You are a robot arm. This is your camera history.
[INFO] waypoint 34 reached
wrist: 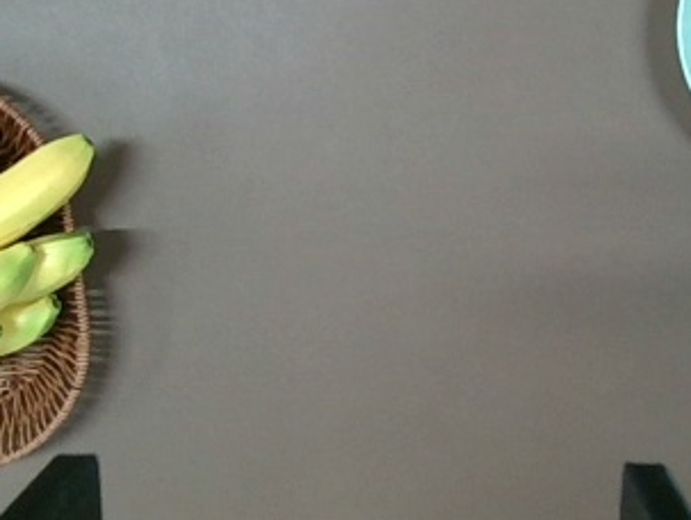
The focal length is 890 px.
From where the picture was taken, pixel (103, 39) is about 0.610 metres away.
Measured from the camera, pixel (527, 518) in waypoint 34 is 0.654 metres away.
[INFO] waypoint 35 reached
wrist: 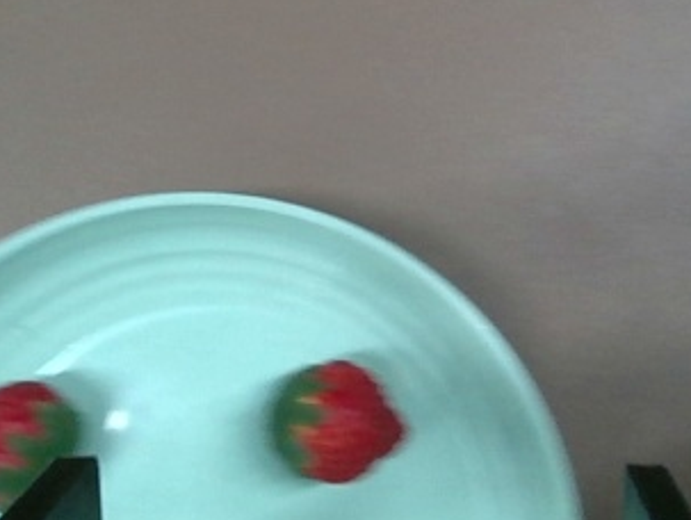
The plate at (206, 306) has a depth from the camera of 0.255 metres.
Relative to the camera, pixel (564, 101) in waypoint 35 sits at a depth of 0.266 metres.
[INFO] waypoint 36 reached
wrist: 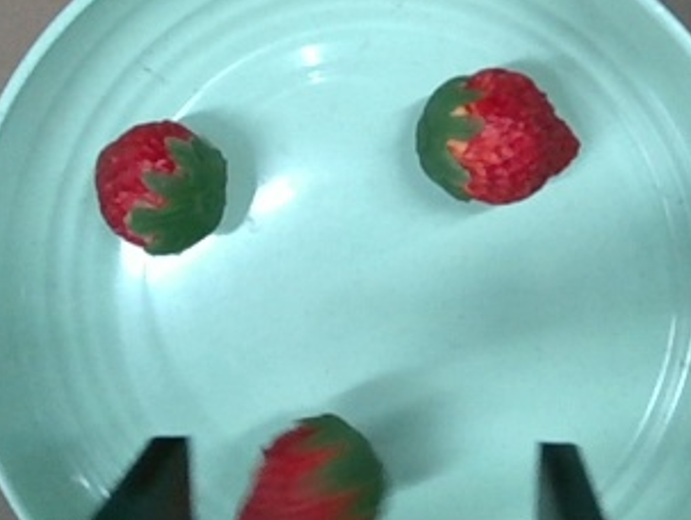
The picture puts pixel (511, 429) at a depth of 0.230 metres.
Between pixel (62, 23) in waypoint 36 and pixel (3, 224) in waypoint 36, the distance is 0.053 metres.
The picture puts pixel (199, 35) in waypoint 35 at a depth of 0.264 metres.
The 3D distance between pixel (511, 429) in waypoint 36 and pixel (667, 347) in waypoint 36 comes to 0.045 metres.
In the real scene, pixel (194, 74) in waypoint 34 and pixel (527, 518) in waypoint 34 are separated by 0.397 metres, point to point.
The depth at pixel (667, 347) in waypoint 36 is 0.217 metres.
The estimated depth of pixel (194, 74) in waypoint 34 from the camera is 0.609 metres.
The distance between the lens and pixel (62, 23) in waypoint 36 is 0.205 metres.
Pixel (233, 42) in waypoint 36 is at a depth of 0.221 metres.
